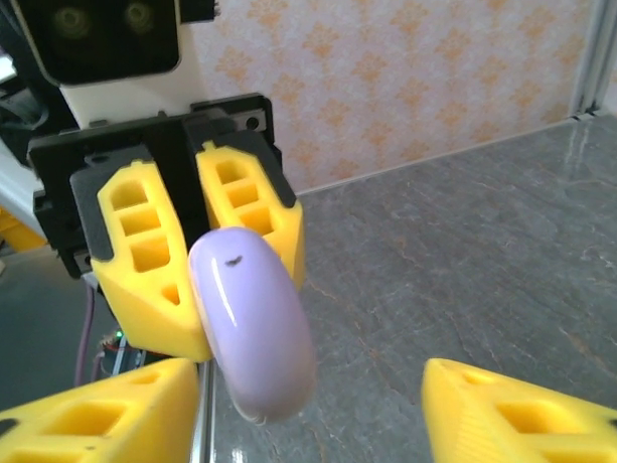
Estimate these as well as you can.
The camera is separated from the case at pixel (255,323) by 9 centimetres.
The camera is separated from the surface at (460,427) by 7 centimetres.
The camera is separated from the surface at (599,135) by 64 centimetres.
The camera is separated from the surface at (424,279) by 50 centimetres.
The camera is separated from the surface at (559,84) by 72 centimetres.
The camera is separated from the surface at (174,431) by 8 centimetres.
